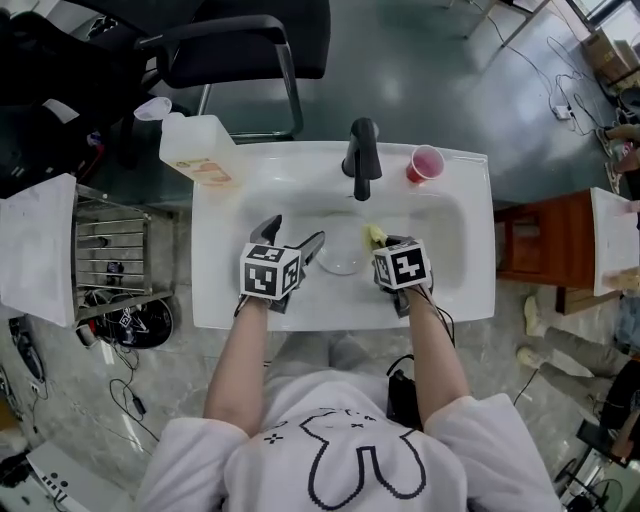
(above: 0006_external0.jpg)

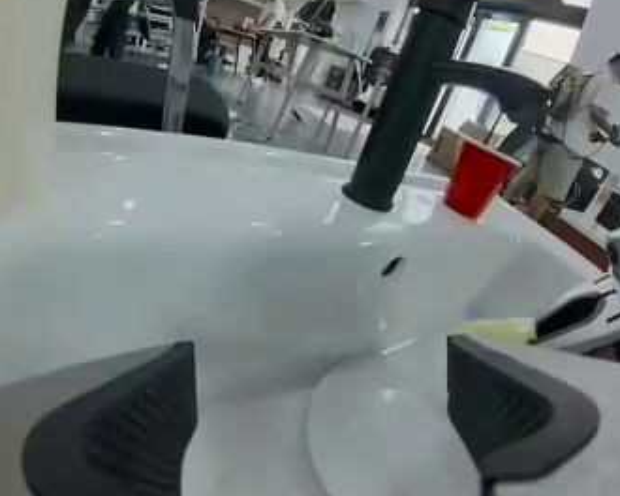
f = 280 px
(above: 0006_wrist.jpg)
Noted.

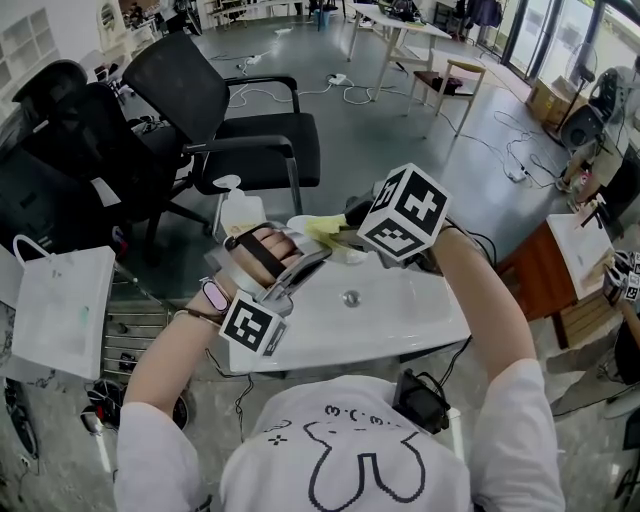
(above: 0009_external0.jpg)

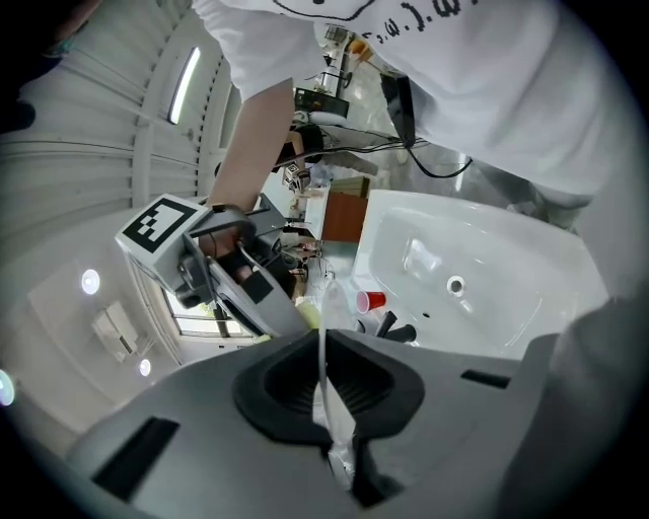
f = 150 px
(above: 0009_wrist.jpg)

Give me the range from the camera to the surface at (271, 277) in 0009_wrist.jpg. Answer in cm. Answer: 11.9 centimetres
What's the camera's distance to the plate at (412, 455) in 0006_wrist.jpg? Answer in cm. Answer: 18.4 centimetres
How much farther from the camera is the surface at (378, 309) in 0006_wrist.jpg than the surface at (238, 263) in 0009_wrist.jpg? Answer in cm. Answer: 10.5 centimetres
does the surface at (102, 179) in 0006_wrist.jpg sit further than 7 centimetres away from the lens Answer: yes
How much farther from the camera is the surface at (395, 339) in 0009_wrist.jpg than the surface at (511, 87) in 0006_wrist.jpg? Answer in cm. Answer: 20.2 centimetres
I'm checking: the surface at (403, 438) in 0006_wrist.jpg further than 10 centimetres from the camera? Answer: yes
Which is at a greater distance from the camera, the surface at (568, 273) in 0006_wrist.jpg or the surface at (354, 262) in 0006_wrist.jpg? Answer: the surface at (568, 273) in 0006_wrist.jpg
